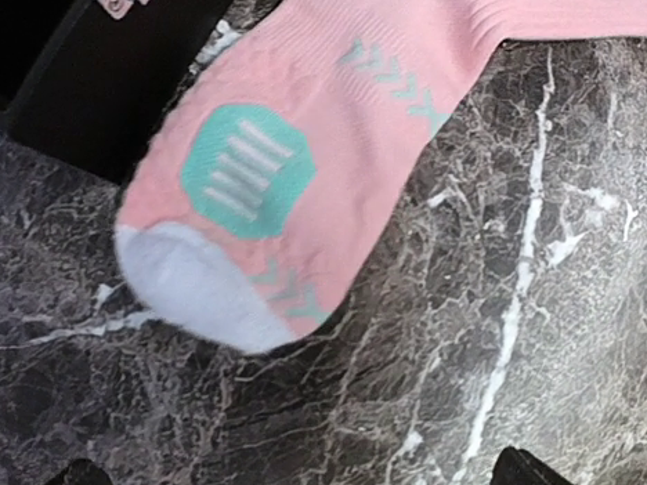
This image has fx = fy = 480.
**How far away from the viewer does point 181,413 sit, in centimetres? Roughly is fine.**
18 cm.

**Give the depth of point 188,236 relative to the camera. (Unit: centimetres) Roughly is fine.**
17 cm.

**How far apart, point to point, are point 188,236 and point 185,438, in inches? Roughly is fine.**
3 in.

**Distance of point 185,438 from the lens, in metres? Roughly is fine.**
0.18 m.

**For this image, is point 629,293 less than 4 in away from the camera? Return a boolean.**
False

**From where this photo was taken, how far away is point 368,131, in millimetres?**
170 mm.

